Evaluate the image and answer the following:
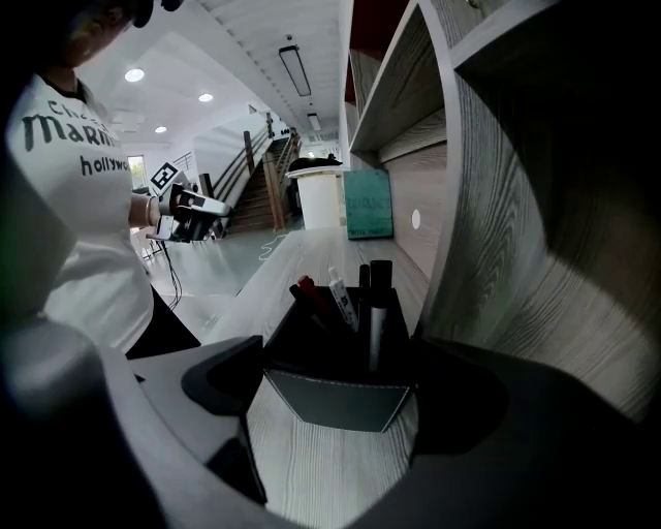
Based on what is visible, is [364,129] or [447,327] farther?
[364,129]

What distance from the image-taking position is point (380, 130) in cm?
29.4

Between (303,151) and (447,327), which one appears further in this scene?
(303,151)

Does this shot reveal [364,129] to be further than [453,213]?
Yes

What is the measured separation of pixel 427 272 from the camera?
1.061 feet

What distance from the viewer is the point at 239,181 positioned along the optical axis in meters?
3.083

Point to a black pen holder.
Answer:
(334,364)

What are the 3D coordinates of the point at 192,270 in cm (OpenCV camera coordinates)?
(-197.5, 11.5, 174.7)

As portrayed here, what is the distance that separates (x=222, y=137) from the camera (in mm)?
2470

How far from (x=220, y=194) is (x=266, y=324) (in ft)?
12.171

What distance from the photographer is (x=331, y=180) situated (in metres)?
1.015

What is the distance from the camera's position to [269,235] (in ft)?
8.081

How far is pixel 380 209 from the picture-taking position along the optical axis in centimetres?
53.6

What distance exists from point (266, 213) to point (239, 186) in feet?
3.880

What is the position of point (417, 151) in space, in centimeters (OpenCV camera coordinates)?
(18.9, -24.8, 28.1)

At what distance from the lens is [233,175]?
9.683 ft

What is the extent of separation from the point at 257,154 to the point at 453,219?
16.134 ft

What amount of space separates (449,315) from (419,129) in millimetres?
340
